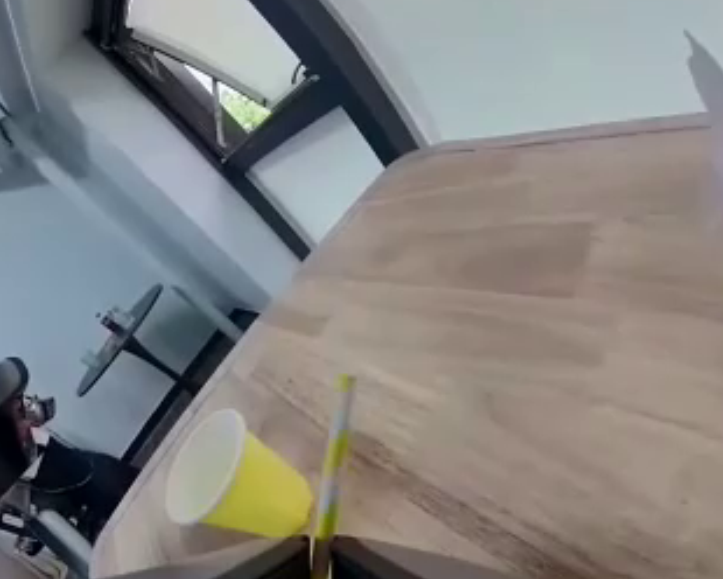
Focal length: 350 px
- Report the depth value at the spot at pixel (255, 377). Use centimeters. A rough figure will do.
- Approx. 37 centimeters
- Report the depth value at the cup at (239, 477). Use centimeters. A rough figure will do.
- Approx. 16 centimeters
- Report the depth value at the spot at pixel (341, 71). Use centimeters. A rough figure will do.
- Approx. 81 centimeters
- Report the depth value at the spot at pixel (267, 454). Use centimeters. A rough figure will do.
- Approx. 19 centimeters
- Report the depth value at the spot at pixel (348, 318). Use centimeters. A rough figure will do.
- Approx. 35 centimeters
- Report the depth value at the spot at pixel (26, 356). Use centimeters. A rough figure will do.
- Approx. 173 centimeters
